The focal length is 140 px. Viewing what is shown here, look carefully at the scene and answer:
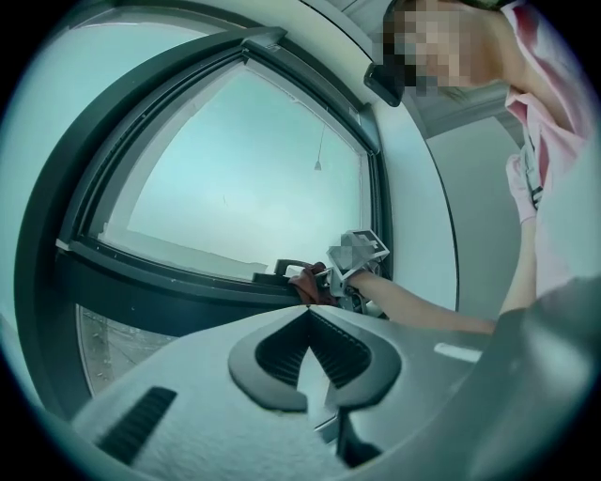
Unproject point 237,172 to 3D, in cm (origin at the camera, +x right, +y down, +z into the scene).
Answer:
(-16.5, -16.2, 31.0)

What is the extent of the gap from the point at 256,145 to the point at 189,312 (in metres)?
0.421

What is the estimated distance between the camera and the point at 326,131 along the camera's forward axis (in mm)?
567

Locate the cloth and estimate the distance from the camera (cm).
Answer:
(310, 286), 29.8 cm

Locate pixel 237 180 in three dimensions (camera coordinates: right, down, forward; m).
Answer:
(-0.162, -0.139, 0.309)

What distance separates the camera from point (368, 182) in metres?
0.654

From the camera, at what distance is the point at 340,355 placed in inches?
2.84

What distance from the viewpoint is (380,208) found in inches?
23.53

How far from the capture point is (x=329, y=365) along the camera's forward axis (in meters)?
0.081

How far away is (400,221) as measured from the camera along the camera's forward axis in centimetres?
57.2

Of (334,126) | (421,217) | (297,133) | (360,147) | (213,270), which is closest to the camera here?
(213,270)

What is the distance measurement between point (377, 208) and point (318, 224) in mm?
327

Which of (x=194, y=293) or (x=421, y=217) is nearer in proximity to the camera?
(x=194, y=293)

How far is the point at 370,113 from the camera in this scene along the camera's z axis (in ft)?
2.765

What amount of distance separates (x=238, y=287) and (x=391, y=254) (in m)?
0.575

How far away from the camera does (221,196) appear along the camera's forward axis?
283 mm

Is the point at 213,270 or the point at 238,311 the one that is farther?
the point at 213,270

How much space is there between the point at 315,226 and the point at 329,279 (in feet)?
0.660
